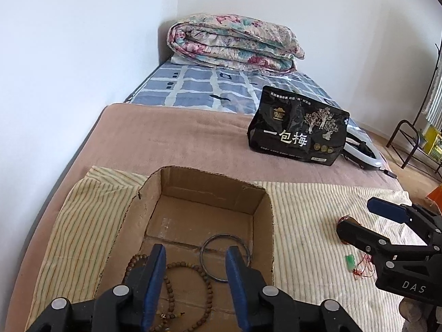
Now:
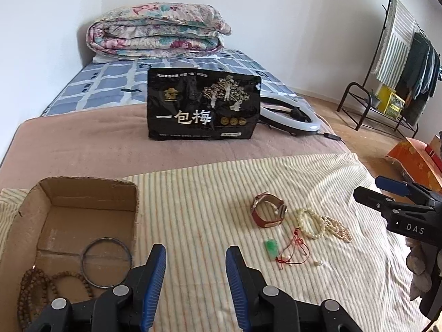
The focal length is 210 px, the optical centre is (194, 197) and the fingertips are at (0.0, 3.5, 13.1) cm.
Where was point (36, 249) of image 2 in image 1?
[144, 234]
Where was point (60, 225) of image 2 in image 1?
[173, 215]
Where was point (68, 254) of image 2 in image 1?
[184, 245]
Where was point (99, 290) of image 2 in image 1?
[219, 283]
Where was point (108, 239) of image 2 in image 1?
[229, 236]
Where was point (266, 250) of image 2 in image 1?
[346, 263]
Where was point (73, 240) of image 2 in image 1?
[190, 232]
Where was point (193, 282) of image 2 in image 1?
[298, 281]
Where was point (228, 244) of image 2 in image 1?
[323, 254]
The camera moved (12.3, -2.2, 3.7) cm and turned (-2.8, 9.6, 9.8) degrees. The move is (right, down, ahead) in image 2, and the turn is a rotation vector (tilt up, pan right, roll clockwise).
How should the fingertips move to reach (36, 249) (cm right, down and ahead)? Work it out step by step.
Match in image 1: (144, 234)
Lens distortion: too large to triangulate
Estimated depth: about 23.7 cm
Right of the camera: about -23.3 cm
Down from the camera: about 7.5 cm
Offset = (right, down, depth) - fingertips = (-23.3, 7.5, 23.7) - (0.0, 3.5, 13.1) = (-23.3, 4.0, 10.6) cm
Between the fingers? no
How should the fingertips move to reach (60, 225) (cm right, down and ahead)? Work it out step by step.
Match in image 1: (173, 215)
Lens distortion: too large to triangulate
Estimated depth: about 26.8 cm
Right of the camera: about -20.2 cm
Down from the camera: about 4.2 cm
Offset = (right, down, depth) - fingertips = (-20.2, 4.2, 26.8) - (0.0, 3.5, 13.1) = (-20.2, 0.7, 13.7) cm
Between the fingers? no
